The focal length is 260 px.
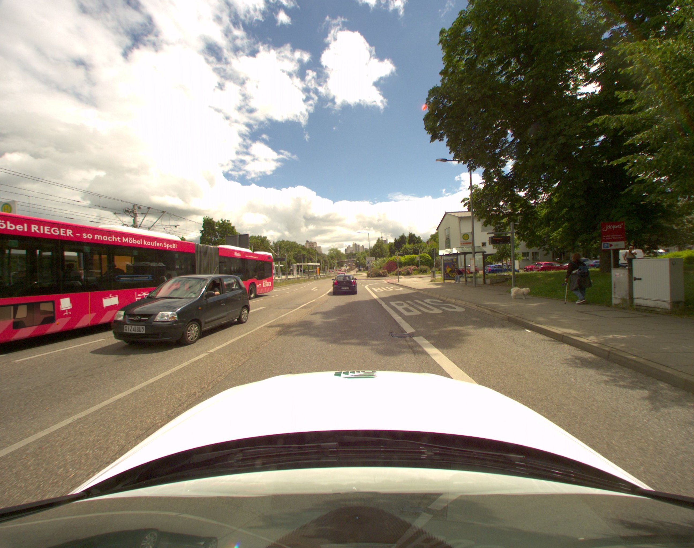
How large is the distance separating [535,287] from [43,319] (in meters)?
16.8

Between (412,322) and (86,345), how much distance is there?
8006mm

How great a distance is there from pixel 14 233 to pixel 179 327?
378cm

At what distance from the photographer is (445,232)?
6178cm

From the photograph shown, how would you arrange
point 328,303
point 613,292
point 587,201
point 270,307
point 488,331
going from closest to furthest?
1. point 488,331
2. point 613,292
3. point 270,307
4. point 328,303
5. point 587,201

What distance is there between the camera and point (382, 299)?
550 inches

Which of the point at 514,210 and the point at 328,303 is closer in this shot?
the point at 328,303

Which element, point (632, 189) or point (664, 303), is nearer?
point (664, 303)

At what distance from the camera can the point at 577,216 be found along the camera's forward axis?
13.8 meters

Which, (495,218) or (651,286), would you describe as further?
(495,218)

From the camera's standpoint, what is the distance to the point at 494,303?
904cm

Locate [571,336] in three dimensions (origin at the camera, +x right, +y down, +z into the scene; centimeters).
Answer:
(407, 117, 481)

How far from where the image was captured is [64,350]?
17.9 feet

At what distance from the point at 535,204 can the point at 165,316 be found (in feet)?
76.2

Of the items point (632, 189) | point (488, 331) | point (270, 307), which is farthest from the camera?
point (270, 307)

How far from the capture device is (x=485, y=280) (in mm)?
18471

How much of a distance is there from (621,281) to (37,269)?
1655 cm

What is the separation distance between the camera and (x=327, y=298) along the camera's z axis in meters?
15.6

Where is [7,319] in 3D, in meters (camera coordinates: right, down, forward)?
(-6.83, 0.92, 5.15)

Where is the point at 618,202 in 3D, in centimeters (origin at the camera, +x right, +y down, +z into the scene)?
(1281, -329, 1248)

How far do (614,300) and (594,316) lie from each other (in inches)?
86.5

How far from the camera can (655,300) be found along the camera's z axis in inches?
251

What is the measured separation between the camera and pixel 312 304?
1252 centimetres
